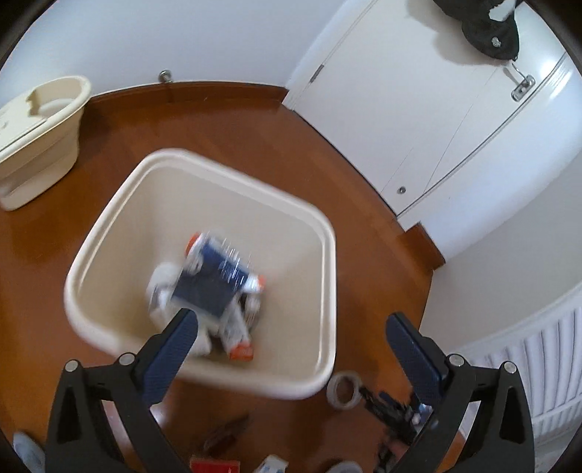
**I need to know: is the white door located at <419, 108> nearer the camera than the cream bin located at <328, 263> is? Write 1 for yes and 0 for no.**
0

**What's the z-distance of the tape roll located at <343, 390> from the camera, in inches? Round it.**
Approximately 17 inches.

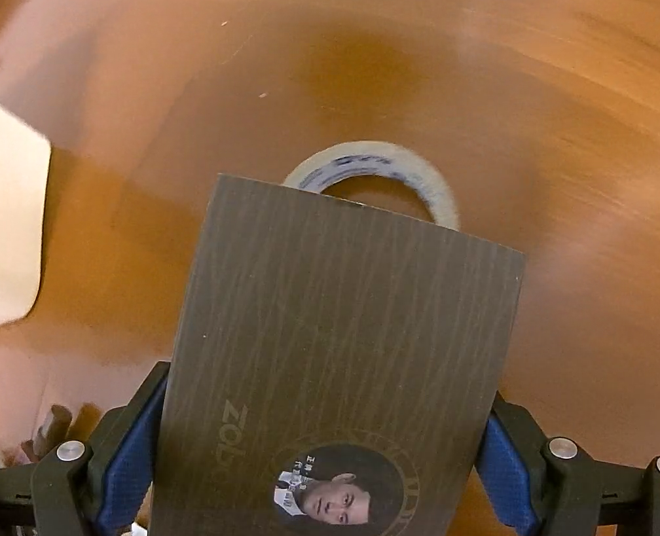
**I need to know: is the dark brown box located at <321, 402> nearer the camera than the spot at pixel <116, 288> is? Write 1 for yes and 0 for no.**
1

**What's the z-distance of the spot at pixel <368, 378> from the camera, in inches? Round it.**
Approximately 4 inches.

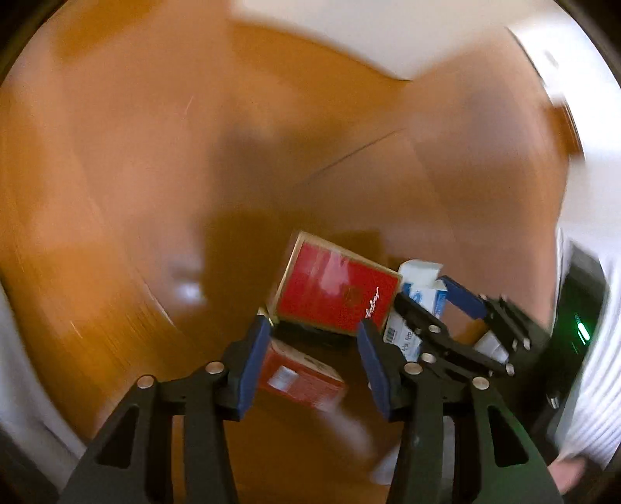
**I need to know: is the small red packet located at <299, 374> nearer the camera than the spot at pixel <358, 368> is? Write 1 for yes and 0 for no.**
1

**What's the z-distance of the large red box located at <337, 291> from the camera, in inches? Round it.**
Approximately 5 inches.

